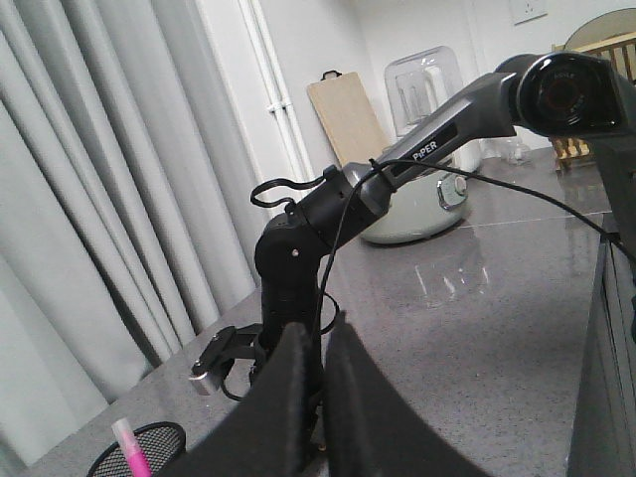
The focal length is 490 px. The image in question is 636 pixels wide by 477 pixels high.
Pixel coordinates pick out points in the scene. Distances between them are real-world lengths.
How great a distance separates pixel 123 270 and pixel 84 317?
0.293ft

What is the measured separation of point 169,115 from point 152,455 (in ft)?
2.060

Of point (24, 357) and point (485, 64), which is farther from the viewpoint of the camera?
point (485, 64)

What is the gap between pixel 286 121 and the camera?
1152 millimetres

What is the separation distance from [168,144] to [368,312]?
48.1cm

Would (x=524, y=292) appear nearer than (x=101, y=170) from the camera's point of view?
Yes

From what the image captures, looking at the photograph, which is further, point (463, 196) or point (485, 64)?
point (485, 64)

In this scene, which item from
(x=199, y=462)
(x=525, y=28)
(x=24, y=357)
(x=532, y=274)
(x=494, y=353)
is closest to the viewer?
(x=199, y=462)

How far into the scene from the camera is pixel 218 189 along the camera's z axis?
3.232ft

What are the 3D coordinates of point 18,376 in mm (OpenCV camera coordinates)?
(-398, 208, 655)

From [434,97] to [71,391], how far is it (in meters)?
1.034

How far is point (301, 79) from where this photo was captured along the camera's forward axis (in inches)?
47.83

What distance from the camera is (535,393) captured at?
0.503 m

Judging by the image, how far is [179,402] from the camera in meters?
0.696

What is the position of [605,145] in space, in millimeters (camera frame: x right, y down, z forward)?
(258, -66, 446)

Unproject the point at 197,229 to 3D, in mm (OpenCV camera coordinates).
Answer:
(-237, 20, 954)

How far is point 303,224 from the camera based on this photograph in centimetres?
41.6

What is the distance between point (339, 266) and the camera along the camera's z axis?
0.997m

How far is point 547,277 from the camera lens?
714 mm

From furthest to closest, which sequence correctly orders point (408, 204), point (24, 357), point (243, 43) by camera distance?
point (243, 43) → point (408, 204) → point (24, 357)

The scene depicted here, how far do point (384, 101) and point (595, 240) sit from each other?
2.741 feet

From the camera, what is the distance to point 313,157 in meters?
1.227

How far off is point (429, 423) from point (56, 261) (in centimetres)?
57.5
